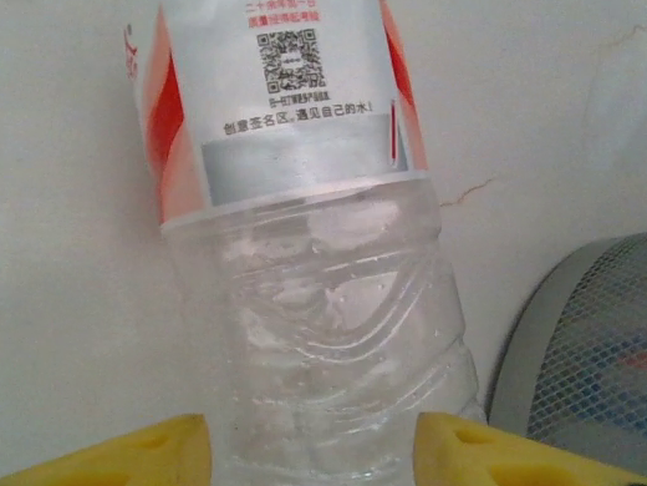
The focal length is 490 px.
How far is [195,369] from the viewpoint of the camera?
0.444 feet

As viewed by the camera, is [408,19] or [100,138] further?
[408,19]

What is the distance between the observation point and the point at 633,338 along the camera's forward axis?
0.521 feet

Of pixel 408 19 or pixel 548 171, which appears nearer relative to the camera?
pixel 408 19

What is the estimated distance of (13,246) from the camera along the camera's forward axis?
11.7 cm

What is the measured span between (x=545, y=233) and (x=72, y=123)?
186mm

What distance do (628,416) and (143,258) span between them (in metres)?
0.152

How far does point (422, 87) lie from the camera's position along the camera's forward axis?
7.43 inches

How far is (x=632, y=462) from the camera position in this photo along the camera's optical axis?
0.477 ft

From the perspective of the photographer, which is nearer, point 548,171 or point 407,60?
point 407,60

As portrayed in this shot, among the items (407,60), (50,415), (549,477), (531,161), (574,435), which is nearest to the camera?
(549,477)

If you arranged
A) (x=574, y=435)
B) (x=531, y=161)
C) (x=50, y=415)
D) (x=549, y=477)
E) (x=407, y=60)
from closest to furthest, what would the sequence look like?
(x=549, y=477), (x=50, y=415), (x=574, y=435), (x=407, y=60), (x=531, y=161)

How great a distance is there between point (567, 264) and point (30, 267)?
0.642ft

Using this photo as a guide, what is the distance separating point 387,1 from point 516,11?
0.237ft

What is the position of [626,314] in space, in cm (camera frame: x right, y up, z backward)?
(10.1, -2.4, -16.6)

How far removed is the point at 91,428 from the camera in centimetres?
12.1

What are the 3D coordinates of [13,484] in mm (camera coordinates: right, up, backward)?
(-43, -33, -64)

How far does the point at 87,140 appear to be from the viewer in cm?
12.8

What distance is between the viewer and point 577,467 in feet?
0.228

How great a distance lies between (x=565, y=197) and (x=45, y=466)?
221 millimetres

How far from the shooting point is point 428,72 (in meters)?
0.191

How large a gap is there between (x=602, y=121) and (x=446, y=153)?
106mm

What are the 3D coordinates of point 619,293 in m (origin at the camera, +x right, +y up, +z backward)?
(0.104, -0.018, -0.175)
